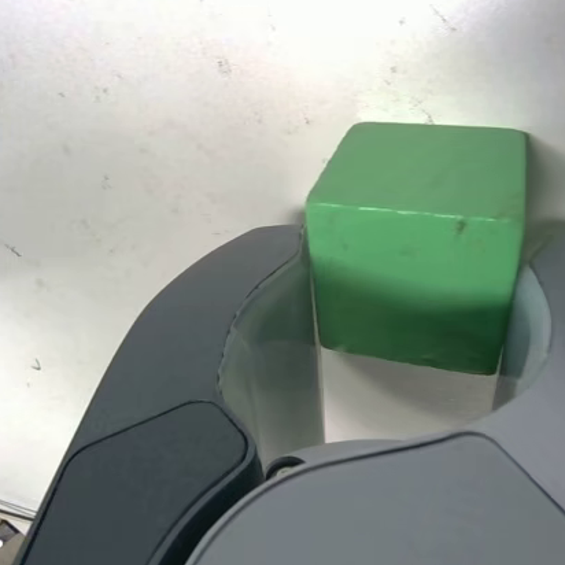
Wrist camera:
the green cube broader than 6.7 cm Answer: no
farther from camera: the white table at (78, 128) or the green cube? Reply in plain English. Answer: the white table
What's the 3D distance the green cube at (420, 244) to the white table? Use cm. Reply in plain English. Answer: They're about 11.4 cm apart.
